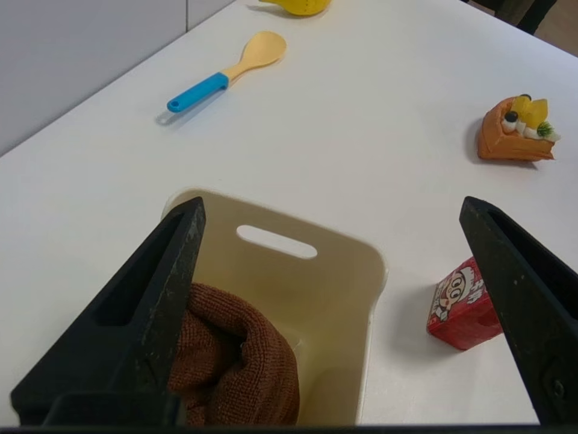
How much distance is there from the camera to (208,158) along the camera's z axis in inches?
13.81

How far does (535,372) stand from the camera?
0.284ft

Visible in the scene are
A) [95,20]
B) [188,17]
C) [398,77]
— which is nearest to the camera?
[95,20]

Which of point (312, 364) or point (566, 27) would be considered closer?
point (312, 364)

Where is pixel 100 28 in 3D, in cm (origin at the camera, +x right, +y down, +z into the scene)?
(-16.1, -16.1, 33.5)

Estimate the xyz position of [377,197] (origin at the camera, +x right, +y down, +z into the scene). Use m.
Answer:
(0.083, -0.018, 0.361)

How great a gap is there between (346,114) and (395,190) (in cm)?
10.8

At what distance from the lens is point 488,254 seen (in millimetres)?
109

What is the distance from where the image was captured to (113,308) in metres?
0.083

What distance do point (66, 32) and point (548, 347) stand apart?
0.365m

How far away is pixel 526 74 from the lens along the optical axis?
550mm

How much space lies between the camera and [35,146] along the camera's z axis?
12.60 inches

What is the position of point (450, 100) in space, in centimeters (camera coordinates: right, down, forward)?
(20.0, -14.3, 47.4)

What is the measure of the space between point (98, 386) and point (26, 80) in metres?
0.315

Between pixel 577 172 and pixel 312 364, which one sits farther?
pixel 577 172

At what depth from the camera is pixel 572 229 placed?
0.385m

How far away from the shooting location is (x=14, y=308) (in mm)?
250

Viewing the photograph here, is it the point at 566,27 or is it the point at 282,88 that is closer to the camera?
the point at 282,88

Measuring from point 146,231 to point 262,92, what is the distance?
20.2cm

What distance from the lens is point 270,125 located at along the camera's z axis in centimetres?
38.9

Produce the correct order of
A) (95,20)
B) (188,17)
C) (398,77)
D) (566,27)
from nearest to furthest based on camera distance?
1. (95,20)
2. (188,17)
3. (398,77)
4. (566,27)

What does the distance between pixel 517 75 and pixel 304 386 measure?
0.533m

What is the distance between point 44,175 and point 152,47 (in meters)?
0.183
